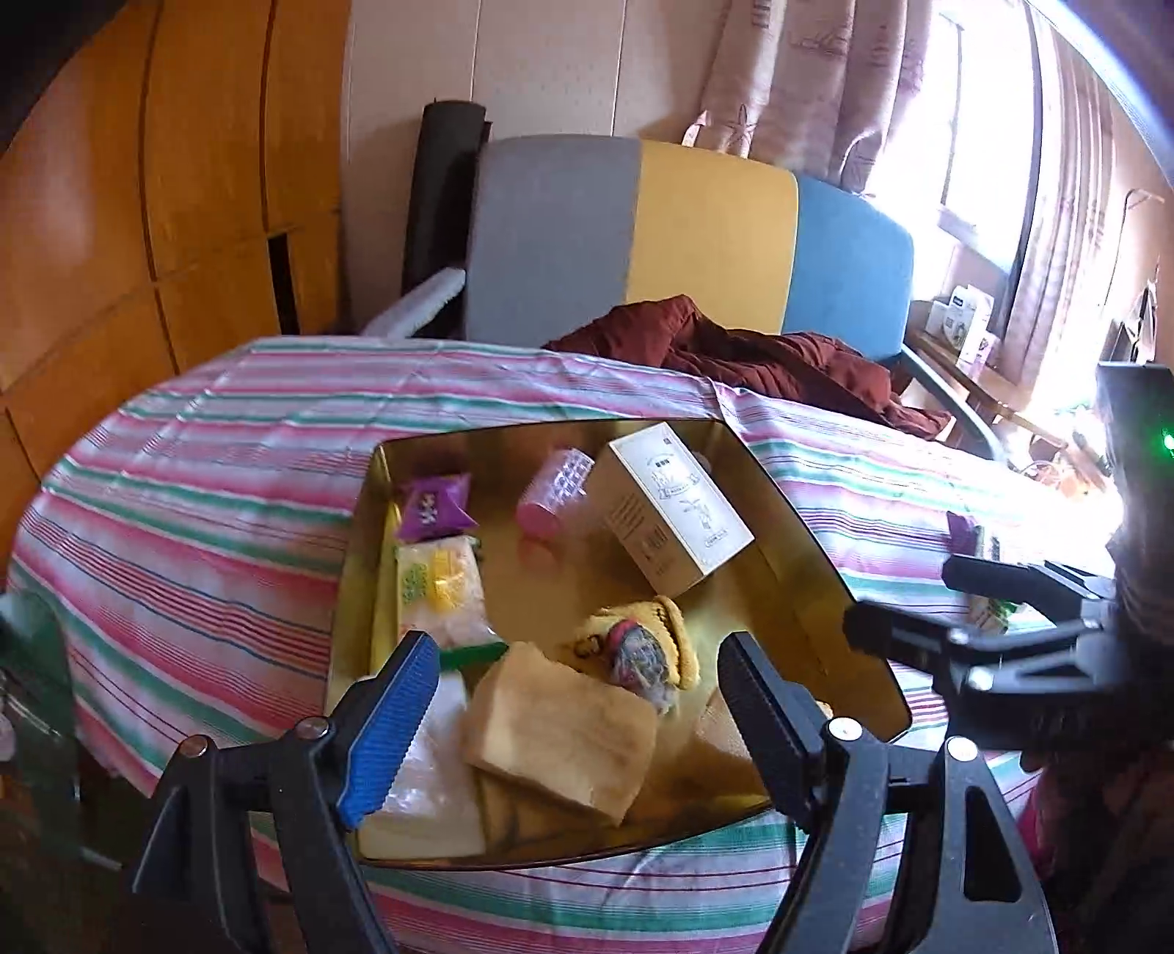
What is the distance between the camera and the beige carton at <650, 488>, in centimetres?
25.5 centimetres
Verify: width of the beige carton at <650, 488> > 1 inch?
yes
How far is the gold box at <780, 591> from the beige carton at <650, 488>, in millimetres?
127 millimetres
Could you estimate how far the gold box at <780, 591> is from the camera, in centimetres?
29.1 centimetres
